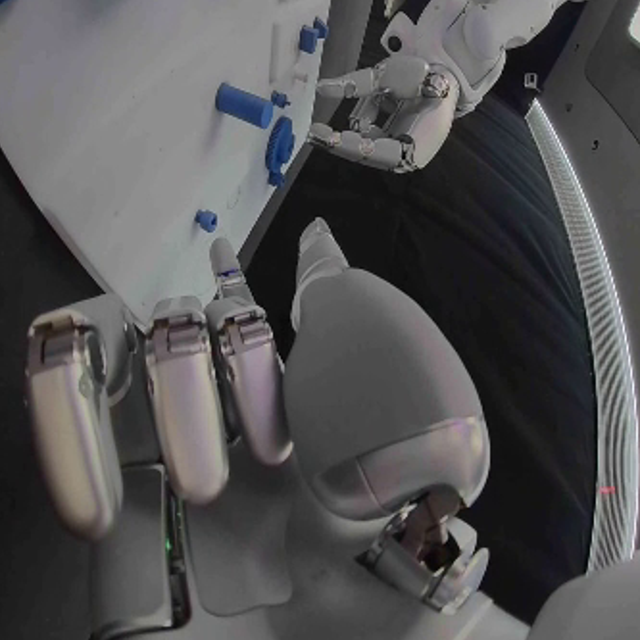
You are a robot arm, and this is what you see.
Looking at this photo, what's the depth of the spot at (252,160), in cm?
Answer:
24.3
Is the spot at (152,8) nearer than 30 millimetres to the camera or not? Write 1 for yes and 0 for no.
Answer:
0
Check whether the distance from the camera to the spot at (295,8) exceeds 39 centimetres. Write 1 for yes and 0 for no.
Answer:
0
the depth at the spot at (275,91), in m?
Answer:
0.226
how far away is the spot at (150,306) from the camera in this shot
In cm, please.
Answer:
15.2
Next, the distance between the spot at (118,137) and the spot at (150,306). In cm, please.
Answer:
9.3
